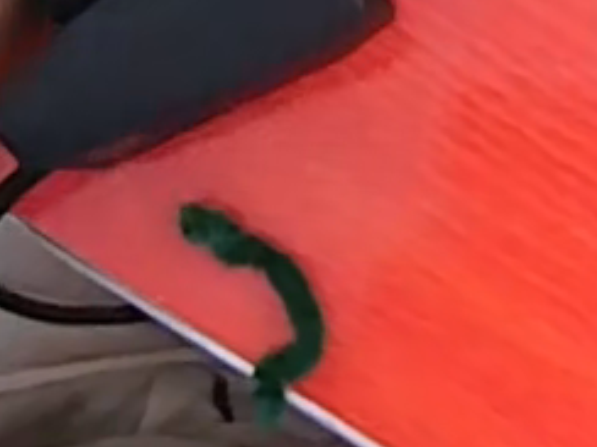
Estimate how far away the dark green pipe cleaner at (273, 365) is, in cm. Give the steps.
Endpoints: (183, 206), (276, 418)
Real size ≈ 4.6 cm
Apparent size = √((276 - 183)² + (418 - 206)²) = 232 px
Focal length ≈ 1450 px
Distance from the camera = focal length × real size / apparent size = 1450 × 4.6 / 232 = 28.7 cm
